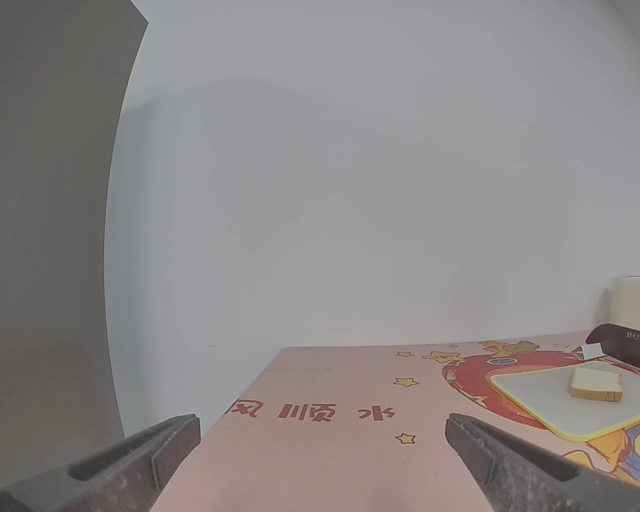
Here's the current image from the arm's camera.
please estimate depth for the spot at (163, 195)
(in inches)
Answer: ~24.7 inches
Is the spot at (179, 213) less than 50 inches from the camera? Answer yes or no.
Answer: yes
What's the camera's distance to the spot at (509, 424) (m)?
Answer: ~0.206 meters
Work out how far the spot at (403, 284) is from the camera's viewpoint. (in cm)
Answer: ~57.5 centimeters
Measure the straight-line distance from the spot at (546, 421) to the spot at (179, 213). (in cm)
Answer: ~78.6 centimeters
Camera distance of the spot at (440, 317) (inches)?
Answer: ~22.0 inches
